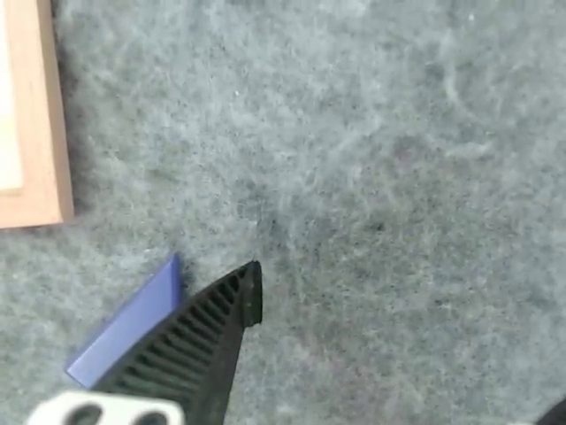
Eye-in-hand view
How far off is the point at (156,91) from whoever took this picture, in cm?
13.4cm
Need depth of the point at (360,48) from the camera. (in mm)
136mm
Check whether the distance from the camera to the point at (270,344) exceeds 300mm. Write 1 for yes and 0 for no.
0
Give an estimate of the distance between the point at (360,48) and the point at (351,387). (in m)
0.116m
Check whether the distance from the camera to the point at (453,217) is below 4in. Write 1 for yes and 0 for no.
0
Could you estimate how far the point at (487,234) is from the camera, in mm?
141mm
